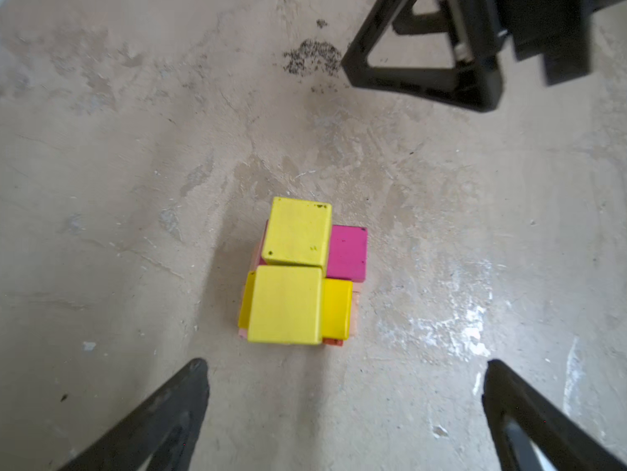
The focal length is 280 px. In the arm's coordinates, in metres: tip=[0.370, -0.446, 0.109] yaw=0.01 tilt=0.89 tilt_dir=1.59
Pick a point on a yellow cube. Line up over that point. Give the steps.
Yellow cube: at (287, 288)
Going straight down, the gripper lands at: (345, 367)
Error right in the picture ≈ -0.025 m
Error up in the picture ≈ 0.032 m
Picture right, in the arm's axes = (cos(yaw), sin(yaw)) = (cos(0.01), sin(0.01)) = (1.000, 0.010)
Picture up, in the arm's axes = (-sin(yaw), cos(yaw)) = (-0.010, 1.000)
Move = error right × picture right + error up × picture up = -0.025 × (1.000, 0.010) + 0.032 × (-0.010, 1.000) = (-0.025, 0.032) m
New position = tip + move = (0.370, -0.446) + (-0.025, 0.032) = (0.345, -0.414) m
Distance to move = √((-0.025)² + 0.032²) = 0.041 m
Lined up before the move (within 0.02 m)? 0.041 ≥ 0.02, so no
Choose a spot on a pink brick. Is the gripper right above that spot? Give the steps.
Pink brick: at (348, 237)
Going straight down, the gripper lands at: (345, 367)
Error right in the picture ≈ 0.003 m
Error up in the picture ≈ 0.065 m
Picture right, in the arm's axes = (cos(yaw), sin(yaw)) = (cos(0.01), sin(0.01)) = (1.000, 0.010)
Picture up, in the arm's axes = (-sin(yaw), cos(yaw)) = (-0.010, 1.000)
Move = error right × picture right + error up × picture up = 0.003 × (1.000, 0.010) + 0.065 × (-0.010, 1.000) = (0.002, 0.065) m
New position = tip + move = (0.370, -0.446) + (0.002, 0.065) = (0.372, -0.381) m
Distance to move = √(0.002² + 0.065²) = 0.065 m
Lined up (within 0.02 m)? 0.065 ≥ 0.02, so no
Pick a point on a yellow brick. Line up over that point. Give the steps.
Yellow brick: at (337, 289)
Going straight down, the gripper lands at: (345, 367)
Error right in the picture ≈ -0.004 m
Error up in the picture ≈ 0.037 m
Picture right, in the arm's axes = (cos(yaw), sin(yaw)) = (cos(0.01), sin(0.01)) = (1.000, 0.010)
Picture up, in the arm's axes = (-sin(yaw), cos(yaw)) = (-0.010, 1.000)
Move = error right × picture right + error up × picture up = -0.004 × (1.000, 0.010) + 0.037 × (-0.010, 1.000) = (-0.004, 0.037) m
New position = tip + move = (0.370, -0.446) + (-0.004, 0.037) = (0.366, -0.409) m
Distance to move = √((-0.004)² + 0.037²) = 0.037 m
Lined up before the move (within 0.02 m)? 0.037 ≥ 0.02, so no
